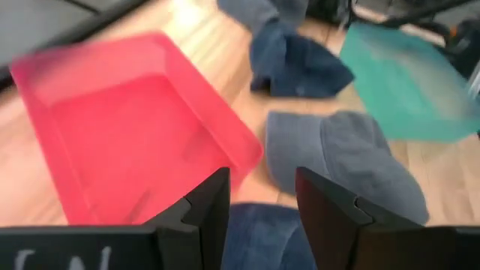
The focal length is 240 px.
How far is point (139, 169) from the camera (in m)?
0.289
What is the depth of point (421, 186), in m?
0.366
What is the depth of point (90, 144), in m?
0.295
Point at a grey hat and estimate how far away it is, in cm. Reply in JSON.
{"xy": [335, 145], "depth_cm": 33.5}
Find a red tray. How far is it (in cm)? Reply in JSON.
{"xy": [140, 130], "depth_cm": 32.1}
